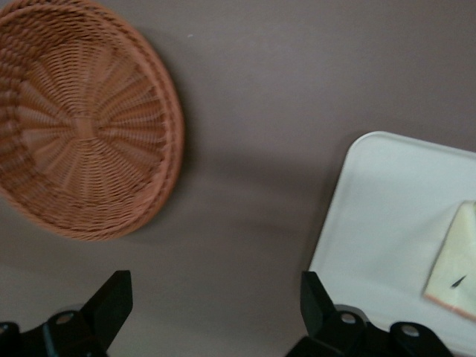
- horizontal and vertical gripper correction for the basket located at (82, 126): Left by 20.3cm and up by 9.0cm.
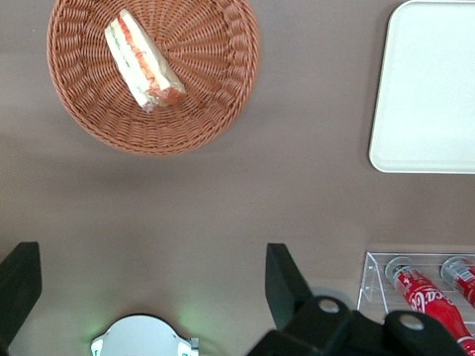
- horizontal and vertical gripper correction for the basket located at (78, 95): Left by 14.2cm and up by 2.9cm.
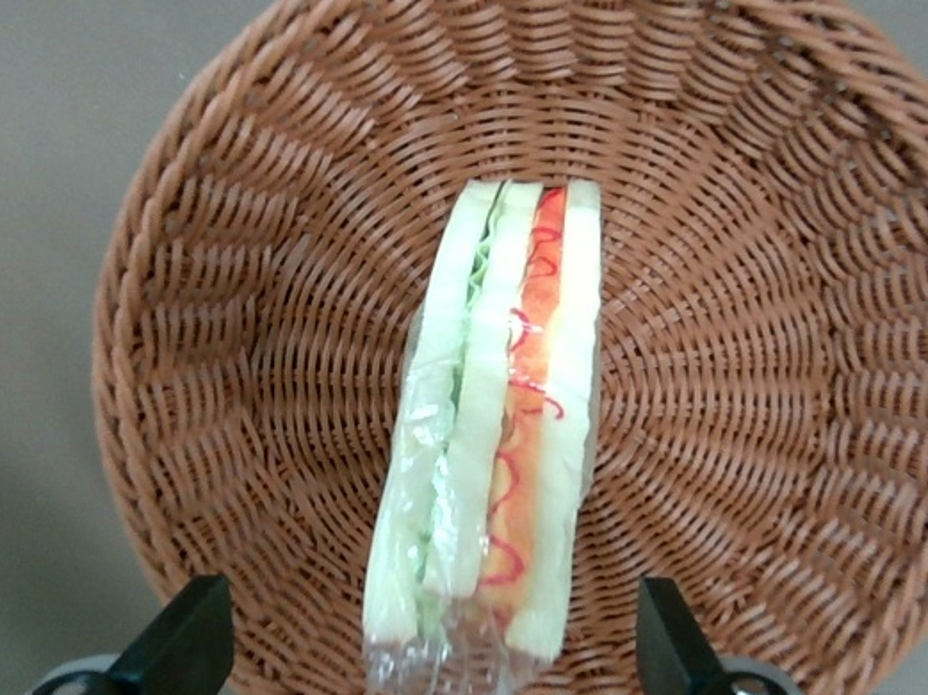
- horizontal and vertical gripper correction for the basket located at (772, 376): Right by 11.8cm and up by 3.3cm.
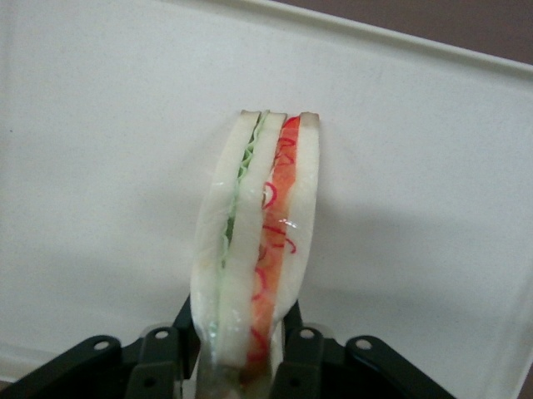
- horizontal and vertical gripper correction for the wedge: Right by 0.6cm and up by 3.9cm.
